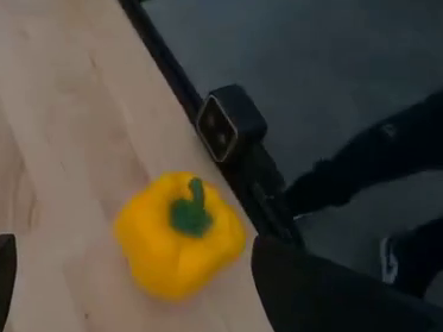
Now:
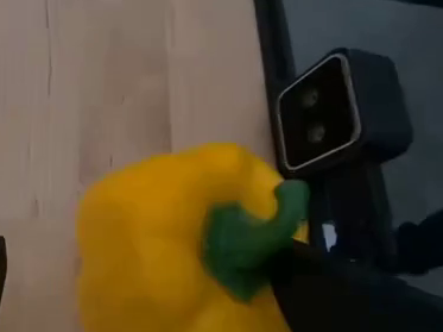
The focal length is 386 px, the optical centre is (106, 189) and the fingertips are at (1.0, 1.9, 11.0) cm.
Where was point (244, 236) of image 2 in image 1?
[188, 210]
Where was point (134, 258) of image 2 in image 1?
[146, 243]
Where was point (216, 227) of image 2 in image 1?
[176, 212]
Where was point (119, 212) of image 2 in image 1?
[133, 227]
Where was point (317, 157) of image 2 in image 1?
[227, 151]
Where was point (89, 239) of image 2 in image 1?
[126, 242]
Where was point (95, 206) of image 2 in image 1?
[121, 225]
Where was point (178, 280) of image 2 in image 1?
[167, 244]
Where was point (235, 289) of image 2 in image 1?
[194, 235]
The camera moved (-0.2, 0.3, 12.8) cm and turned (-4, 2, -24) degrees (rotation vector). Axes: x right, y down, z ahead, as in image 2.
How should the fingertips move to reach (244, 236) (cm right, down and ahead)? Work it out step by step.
Same point in image 1: (188, 210)
Lens distortion: small
With the camera's turn undone = (188, 210) rotated by (4, -2, 24) degrees = (164, 212)
Disparity in x = 164 − 244 = -80 px
Pixels from centre = 164 − 106 = 58 px
Depth = (focal length × move right − pixels from centre × move ahead) / disparity = (386 × (-0.2) − 58 × 12.8) / (-80) = (-77.2 − 742.4) / (-80) = -819.6 / (-80) = 10.2 cm
Right of the camera = (x − centre x) × depth / focal length = (244 − 106) × 10.2 / 386 = 3.6 cm
Down from the camera = (y − centre y) × depth / focal length = (236 − 189) × 10.2 / 386 = 1.2 cm
Offset = (right, down, depth) − fingertips = (3.6, 1.2, 10.2) − (1.0, 1.9, 11.0) = (2.6, -0.7, -0.8) cm
Between the fingers? maybe
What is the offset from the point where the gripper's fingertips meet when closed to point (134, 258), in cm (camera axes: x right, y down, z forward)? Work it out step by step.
Same point in image 1: (146, 243)
Lens distortion: small
With the camera's turn undone = (146, 243) rotated by (4, -2, 24) degrees = (113, 225)
Disparity in y = 225 − 258 = -33 px
Pixels from centre = 225 − 189 = 36 px
Depth = (focal length × move down − pixels from centre × move ahead) / disparity = (386 × 0.3 − 36 × 12.8) / (-33) = (115.8 − 460.8) / (-33) = -345 / (-33) = 10.5 cm
Right of the camera = (x − centre x) × depth / focal length = (134 − 106) × 10.5 / 386 = 0.8 cm
Down from the camera = (y − centre y) × depth / focal length = (258 − 189) × 10.5 / 386 = 1.9 cm
Offset = (right, down, depth) − fingertips = (0.8, 1.9, 10.5) − (1.0, 1.9, 11.0) = (-0.2, 0.0, -0.5) cm
Between the fingers? yes
